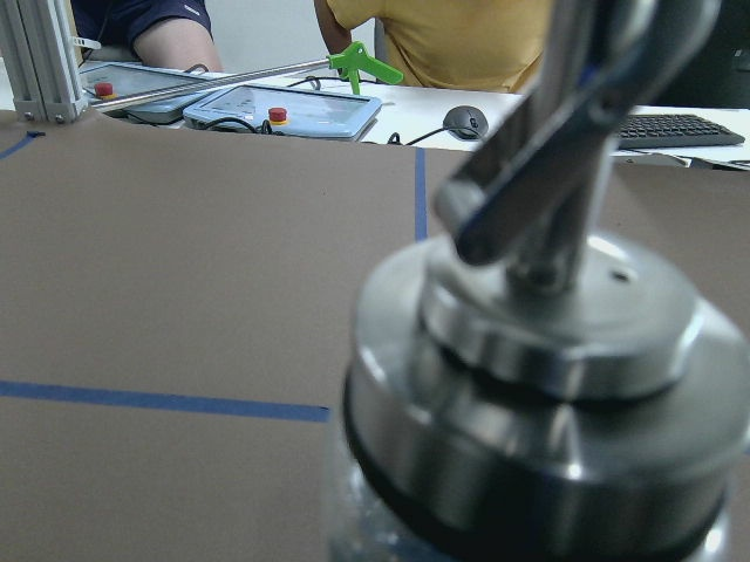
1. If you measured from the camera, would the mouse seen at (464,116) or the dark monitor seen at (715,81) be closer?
the dark monitor
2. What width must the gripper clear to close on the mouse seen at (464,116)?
7.6 cm
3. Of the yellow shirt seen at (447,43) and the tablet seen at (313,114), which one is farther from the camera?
the yellow shirt
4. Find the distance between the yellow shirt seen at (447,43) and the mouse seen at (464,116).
40.3 cm
